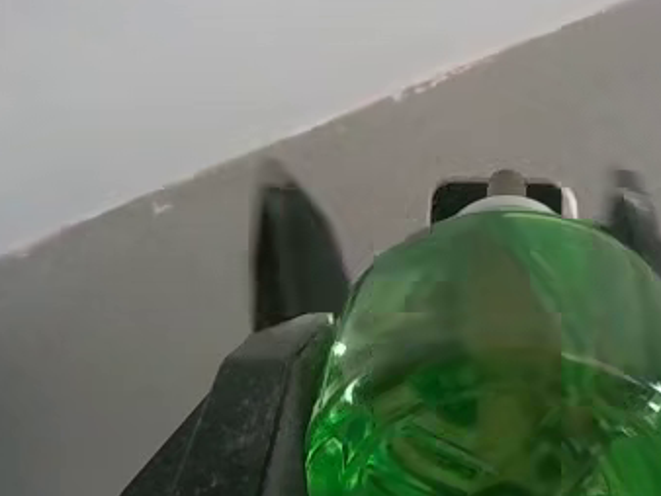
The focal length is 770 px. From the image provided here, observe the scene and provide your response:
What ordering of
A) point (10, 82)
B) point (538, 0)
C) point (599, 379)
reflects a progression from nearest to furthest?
point (599, 379) < point (10, 82) < point (538, 0)

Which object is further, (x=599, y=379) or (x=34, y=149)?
(x=34, y=149)

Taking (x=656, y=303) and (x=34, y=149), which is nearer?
(x=656, y=303)

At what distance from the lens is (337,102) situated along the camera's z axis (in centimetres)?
69.8

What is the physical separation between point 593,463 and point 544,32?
68.2 centimetres

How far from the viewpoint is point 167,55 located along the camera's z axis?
20.70 inches

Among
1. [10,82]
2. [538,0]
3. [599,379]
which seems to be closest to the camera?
[599,379]

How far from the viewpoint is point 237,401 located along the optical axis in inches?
3.04

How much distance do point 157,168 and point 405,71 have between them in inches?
9.28

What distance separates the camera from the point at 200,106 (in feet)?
2.039

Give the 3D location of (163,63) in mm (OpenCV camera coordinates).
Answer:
(-110, -122, 535)

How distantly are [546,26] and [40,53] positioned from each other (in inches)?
17.04

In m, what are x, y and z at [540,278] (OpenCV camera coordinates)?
(0.022, 0.003, 0.081)

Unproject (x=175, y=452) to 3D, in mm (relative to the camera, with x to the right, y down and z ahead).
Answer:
(-14, 19, 72)

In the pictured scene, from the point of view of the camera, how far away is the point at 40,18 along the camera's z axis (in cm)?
44.4

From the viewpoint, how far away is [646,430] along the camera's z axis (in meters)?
0.071

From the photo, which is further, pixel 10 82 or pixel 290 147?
pixel 290 147

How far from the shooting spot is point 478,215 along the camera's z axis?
9.5cm

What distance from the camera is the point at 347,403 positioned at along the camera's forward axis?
0.253 ft

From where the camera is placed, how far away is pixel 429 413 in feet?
0.246

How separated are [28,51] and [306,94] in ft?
0.825

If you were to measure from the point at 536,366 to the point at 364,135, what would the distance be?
25.40 inches
